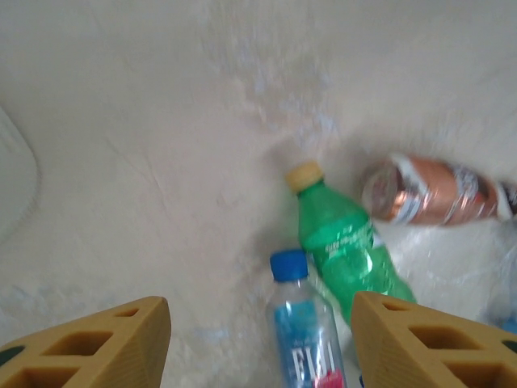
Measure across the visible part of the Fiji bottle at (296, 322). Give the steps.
True span: about 5.0 cm
Endpoints: (273, 328), (333, 314)
Span in the image = sqrt((333 - 273)^2 + (328 - 314)^2) = 62 px
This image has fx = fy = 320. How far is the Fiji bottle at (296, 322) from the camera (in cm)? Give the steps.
Depth = focal length * true span / span in the image = 320 * 5.0 / 62 = 25.8 cm
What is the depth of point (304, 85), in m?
0.299
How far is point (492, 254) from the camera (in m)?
0.312
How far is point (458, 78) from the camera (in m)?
0.311
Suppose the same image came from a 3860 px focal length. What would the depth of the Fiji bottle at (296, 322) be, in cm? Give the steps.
Depth = focal length * true span / span in the image = 3860 * 5.0 / 62 = 311.3 cm
